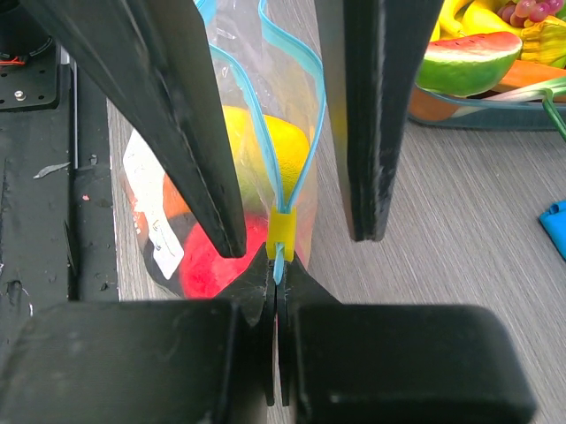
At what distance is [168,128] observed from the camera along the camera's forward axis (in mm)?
62

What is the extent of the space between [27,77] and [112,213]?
20.4 centimetres

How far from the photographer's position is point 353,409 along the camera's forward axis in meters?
0.030

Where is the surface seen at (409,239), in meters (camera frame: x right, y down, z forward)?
(0.132, 0.030, 0.365)

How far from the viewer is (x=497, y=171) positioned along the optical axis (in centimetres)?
41.4

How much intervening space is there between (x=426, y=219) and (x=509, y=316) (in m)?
0.123

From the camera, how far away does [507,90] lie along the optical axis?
37.5cm

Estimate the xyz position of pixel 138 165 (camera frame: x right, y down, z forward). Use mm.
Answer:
(-103, -32, 243)

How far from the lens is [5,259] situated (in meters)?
0.316

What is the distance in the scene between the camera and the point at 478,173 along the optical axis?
411 millimetres

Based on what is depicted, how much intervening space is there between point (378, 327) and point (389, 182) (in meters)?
0.047

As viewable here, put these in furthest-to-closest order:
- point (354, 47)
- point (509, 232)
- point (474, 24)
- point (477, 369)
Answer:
point (474, 24)
point (509, 232)
point (354, 47)
point (477, 369)

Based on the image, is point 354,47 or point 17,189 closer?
point 354,47

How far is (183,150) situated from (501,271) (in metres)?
0.391

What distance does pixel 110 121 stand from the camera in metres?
0.395

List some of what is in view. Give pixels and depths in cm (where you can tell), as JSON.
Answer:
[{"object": "yellow slider", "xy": [279, 236], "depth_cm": 11.8}, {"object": "yellow lemon", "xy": [287, 143]}, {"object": "red apple", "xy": [213, 265]}]

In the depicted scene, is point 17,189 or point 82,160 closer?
point 17,189

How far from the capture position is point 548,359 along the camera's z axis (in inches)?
12.79
